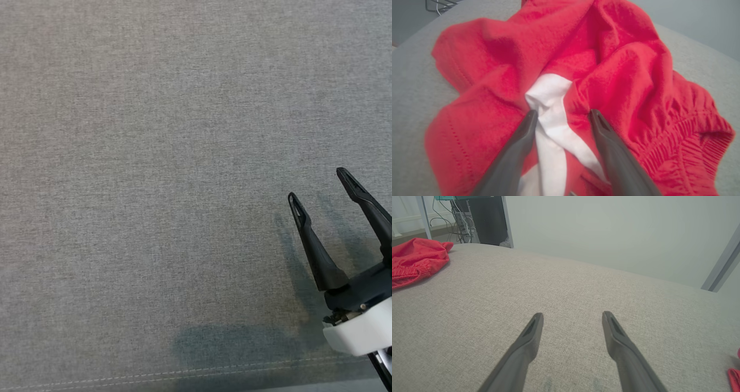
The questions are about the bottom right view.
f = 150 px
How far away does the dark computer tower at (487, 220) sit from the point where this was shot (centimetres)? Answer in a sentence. The estimated depth of the dark computer tower at (487, 220) from the camera is 129.3 cm.
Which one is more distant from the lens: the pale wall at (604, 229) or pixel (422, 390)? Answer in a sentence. For the pale wall at (604, 229) versus pixel (422, 390), the deeper object is the pale wall at (604, 229).
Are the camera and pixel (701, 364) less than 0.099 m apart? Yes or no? no
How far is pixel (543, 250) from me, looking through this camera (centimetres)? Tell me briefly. Pixel (543, 250) is at a depth of 78.7 cm.
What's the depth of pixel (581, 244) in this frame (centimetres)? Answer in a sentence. Relative to the camera, pixel (581, 244) sits at a depth of 69.1 cm.
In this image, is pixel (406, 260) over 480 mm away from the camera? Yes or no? no
